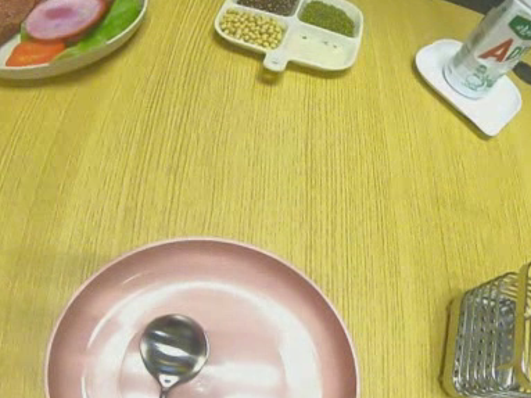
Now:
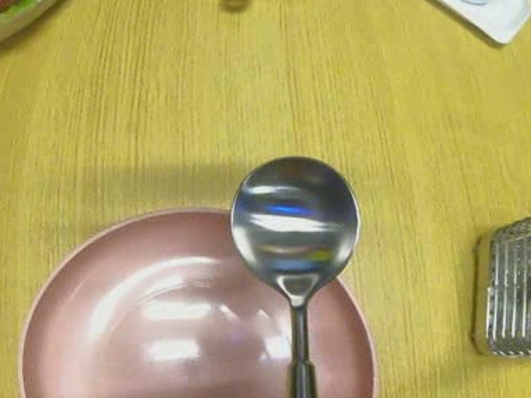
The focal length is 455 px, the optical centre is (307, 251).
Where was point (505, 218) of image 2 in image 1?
[475, 283]
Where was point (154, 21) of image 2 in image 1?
[200, 82]
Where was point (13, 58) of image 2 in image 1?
[75, 90]
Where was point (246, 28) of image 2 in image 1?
[275, 100]
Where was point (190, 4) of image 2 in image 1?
[232, 72]
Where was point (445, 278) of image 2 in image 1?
[420, 327]
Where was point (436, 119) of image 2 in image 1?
[425, 196]
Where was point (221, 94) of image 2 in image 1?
[250, 154]
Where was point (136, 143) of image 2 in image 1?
[174, 183]
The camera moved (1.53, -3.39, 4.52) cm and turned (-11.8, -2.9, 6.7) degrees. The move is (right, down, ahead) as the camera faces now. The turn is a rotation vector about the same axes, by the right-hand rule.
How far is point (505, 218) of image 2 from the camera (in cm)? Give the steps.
Match in image 1: (475, 283)
Lens distortion: too large to triangulate
Depth ≈ 30.9 cm
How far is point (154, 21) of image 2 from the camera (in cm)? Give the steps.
Match in image 1: (200, 82)
Lens distortion: too large to triangulate
Depth ≈ 28.7 cm
